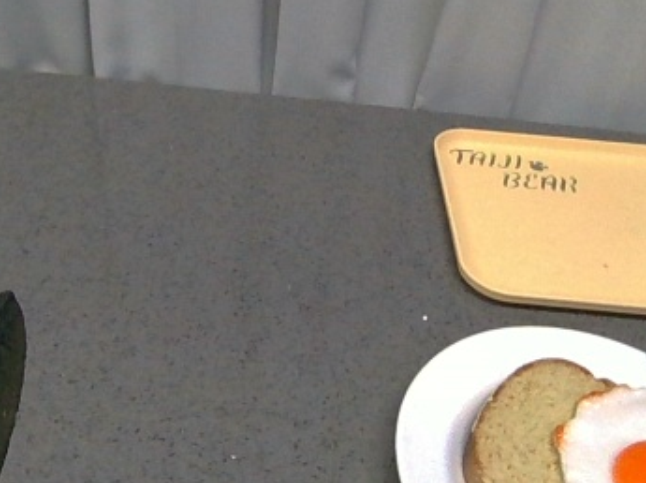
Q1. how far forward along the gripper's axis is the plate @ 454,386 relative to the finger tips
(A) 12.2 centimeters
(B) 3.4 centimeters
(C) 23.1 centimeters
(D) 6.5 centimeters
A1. (C) 23.1 centimeters

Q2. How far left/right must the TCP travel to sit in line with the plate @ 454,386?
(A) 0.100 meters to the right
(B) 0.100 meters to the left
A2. (A) 0.100 meters to the right

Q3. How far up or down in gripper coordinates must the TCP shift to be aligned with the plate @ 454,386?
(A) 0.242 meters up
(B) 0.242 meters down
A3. (B) 0.242 meters down

